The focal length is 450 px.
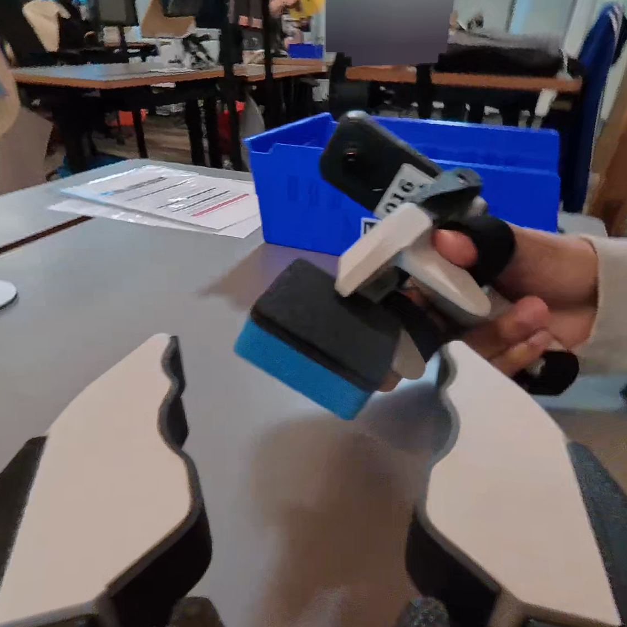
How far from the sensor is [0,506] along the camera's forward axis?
0.071 meters

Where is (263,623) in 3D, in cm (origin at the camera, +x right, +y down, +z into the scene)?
(-1.9, 12.2, 16.1)

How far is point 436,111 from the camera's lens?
1.903 meters

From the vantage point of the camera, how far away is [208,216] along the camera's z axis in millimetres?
574

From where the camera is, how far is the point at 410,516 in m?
0.205

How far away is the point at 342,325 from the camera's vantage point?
0.506ft

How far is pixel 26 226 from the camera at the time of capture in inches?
21.11

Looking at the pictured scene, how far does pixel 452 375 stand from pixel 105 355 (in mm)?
275

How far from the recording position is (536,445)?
0.083 m

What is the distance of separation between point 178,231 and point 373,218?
22.9 centimetres

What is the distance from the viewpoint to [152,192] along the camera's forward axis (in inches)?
25.93

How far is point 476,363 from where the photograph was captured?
110 mm

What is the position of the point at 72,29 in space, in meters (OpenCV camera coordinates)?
(-1.727, -2.002, 3.537)

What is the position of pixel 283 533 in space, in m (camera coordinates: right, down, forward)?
(-0.014, 0.102, 0.195)
